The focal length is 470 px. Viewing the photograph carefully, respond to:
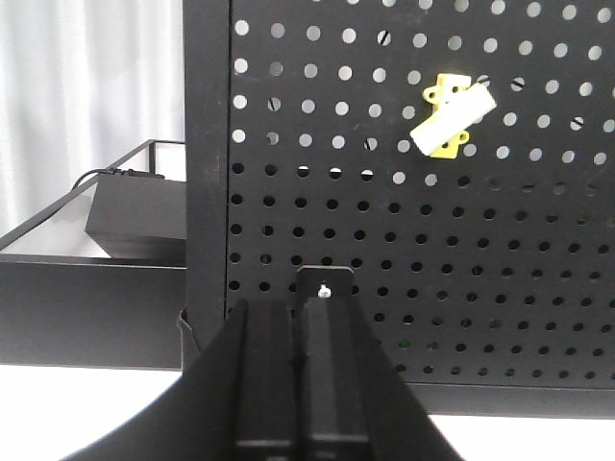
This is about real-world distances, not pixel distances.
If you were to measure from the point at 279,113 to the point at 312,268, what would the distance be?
0.080 metres

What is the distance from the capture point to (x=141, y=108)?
3.033 ft

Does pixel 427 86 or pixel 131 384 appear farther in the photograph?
pixel 131 384

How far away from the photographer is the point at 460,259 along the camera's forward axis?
0.801 ft

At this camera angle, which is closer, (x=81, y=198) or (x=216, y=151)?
(x=216, y=151)

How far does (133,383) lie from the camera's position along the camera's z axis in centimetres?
28.8

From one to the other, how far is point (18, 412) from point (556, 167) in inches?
12.22

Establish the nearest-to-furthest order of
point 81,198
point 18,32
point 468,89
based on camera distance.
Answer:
point 468,89 → point 81,198 → point 18,32

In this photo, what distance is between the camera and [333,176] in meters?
0.235

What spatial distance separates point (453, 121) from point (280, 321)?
0.461 feet

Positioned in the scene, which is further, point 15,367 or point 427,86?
point 15,367

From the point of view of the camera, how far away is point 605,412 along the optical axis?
10.97 inches

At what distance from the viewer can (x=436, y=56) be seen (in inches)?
8.35

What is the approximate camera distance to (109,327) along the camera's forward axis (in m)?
0.286

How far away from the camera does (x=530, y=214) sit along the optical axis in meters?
0.237

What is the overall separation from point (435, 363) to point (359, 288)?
0.210ft

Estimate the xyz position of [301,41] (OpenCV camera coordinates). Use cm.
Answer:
(0.1, -7.4, 20.7)

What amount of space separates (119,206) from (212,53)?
12.6 cm

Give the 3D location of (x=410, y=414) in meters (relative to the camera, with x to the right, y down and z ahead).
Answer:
(0.016, 0.030, 0.070)

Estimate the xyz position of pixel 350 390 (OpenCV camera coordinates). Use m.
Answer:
(0.008, 0.029, 0.076)

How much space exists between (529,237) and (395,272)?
0.226 feet

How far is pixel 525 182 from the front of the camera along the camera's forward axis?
0.759 ft

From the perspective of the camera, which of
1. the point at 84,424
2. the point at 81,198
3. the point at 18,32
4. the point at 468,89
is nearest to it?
the point at 468,89
